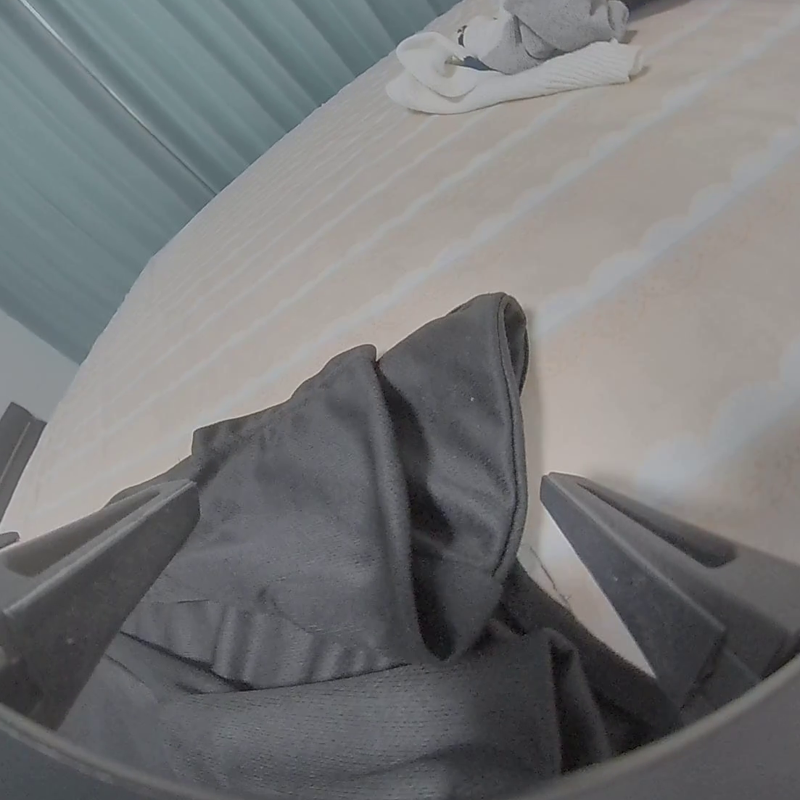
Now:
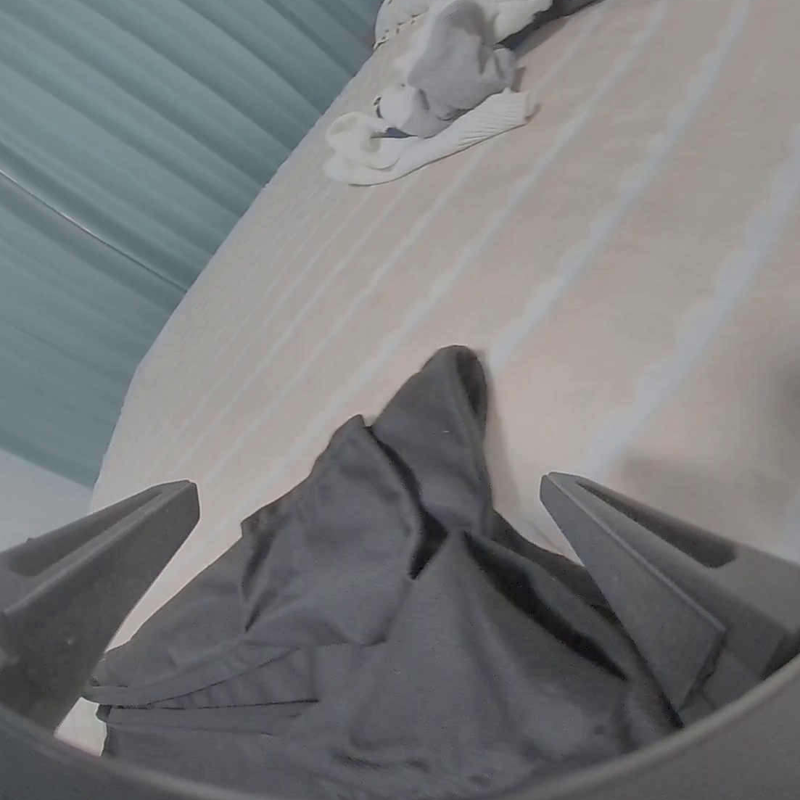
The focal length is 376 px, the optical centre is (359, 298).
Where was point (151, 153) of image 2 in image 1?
[213, 48]
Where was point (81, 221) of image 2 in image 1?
[127, 102]
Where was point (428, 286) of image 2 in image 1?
[473, 226]
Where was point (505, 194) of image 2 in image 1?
[591, 147]
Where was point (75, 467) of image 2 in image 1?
[70, 343]
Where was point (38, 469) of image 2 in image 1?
[34, 338]
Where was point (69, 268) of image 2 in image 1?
[106, 147]
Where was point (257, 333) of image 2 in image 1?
[271, 243]
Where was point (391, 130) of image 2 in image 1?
[470, 60]
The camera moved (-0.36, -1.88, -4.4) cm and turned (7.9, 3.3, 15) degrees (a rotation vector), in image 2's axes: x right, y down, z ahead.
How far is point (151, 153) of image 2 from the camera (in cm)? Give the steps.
Match in image 1: (213, 48)
Lens distortion: too large to triangulate
Depth by eye ≈ 134.8 cm
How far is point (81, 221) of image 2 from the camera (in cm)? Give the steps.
Match in image 1: (127, 102)
Lens distortion: too large to triangulate
Depth by eye ≈ 135.2 cm
